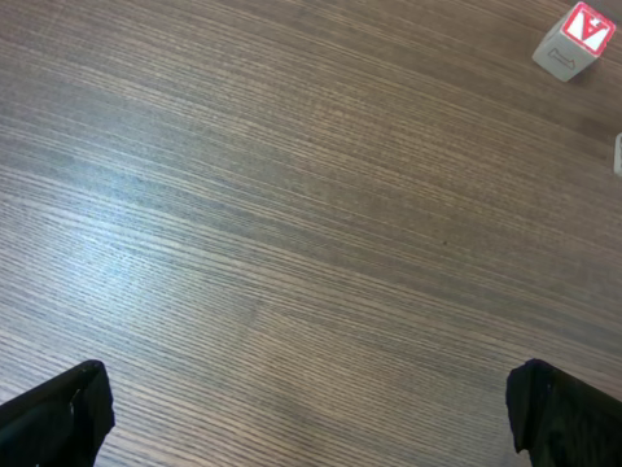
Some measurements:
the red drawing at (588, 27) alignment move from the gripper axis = 172 mm to the right, then 74 mm up
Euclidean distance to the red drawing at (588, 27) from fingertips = 292 mm
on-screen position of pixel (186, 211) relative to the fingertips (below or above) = above
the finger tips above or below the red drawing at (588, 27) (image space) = below
